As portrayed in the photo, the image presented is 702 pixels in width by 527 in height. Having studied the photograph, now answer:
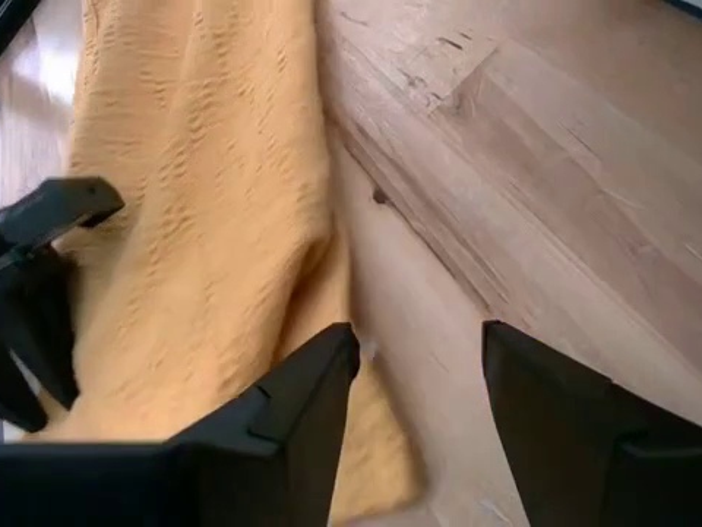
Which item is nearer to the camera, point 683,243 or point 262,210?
point 683,243

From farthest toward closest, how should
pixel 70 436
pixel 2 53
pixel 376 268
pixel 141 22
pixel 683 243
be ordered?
pixel 2 53, pixel 141 22, pixel 70 436, pixel 376 268, pixel 683 243

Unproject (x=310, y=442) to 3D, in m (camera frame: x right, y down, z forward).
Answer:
(-0.005, 0.023, 0.061)

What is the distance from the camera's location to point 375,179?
0.664 ft

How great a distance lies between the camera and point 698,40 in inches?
5.70

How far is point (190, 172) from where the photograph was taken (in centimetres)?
25.8

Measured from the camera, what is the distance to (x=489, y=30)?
19.2 cm

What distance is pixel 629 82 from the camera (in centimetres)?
15.4

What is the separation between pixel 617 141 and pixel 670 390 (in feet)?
0.262

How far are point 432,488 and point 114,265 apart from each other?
0.205m

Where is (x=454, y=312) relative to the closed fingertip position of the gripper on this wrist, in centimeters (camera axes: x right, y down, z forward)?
(2.0, -0.2, 5.7)

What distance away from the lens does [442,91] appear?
0.643ft

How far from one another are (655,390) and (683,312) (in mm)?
23

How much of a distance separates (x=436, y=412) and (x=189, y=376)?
110 millimetres

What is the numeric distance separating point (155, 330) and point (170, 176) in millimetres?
86

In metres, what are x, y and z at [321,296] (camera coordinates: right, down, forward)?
(-0.012, 0.013, 0.189)

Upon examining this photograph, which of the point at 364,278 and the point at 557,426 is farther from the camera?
the point at 364,278

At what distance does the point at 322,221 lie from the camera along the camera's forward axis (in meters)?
0.195

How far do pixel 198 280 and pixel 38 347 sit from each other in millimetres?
99

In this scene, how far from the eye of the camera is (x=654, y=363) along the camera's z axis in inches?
4.98

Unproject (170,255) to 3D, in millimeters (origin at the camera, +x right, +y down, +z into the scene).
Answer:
(-91, -4, 246)

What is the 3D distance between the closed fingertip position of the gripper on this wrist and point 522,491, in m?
0.037

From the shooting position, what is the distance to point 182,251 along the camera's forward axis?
0.242 metres

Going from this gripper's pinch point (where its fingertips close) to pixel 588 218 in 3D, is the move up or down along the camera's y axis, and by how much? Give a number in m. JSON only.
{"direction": "up", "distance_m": 0.033}

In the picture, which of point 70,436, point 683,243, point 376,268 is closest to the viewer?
point 683,243

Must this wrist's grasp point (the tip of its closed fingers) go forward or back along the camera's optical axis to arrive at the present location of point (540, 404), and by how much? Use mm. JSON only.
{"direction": "back", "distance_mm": 34}

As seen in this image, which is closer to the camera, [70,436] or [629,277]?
[629,277]
